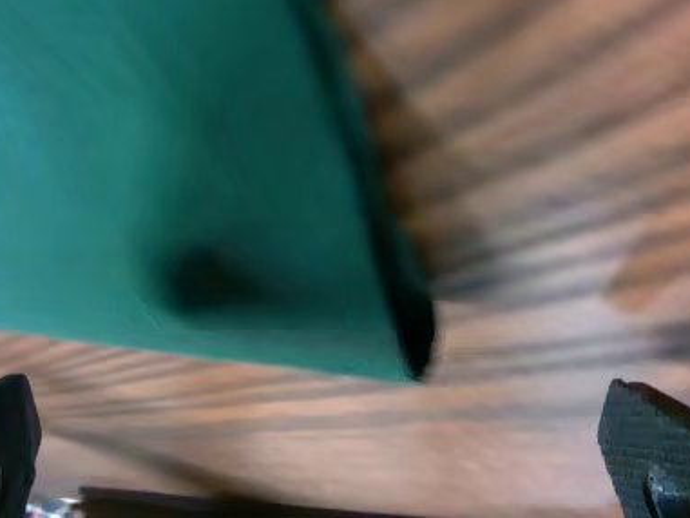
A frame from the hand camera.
Question: how far from the green cloth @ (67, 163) are the gripper tips right now
Round it. Tell me briefly.
Answer: 6 centimetres in a straight line.

